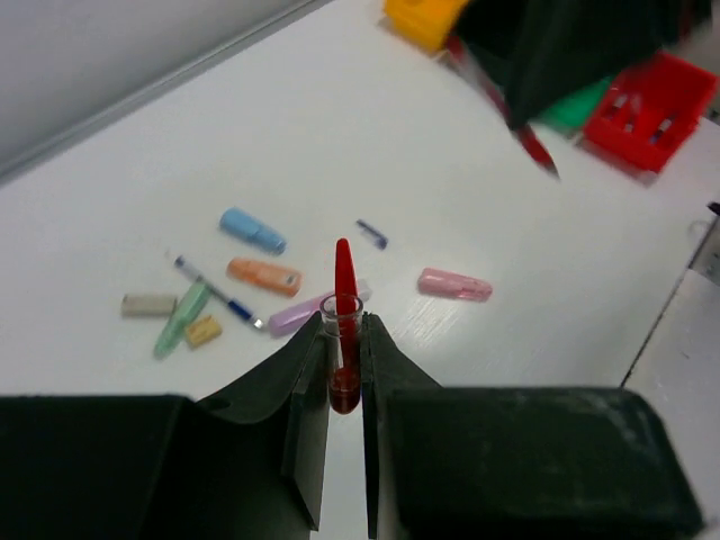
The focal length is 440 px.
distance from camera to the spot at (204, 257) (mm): 512
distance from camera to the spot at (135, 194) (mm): 545
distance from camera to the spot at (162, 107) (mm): 618
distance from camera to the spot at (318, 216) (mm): 552
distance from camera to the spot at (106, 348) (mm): 452
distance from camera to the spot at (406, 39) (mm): 738
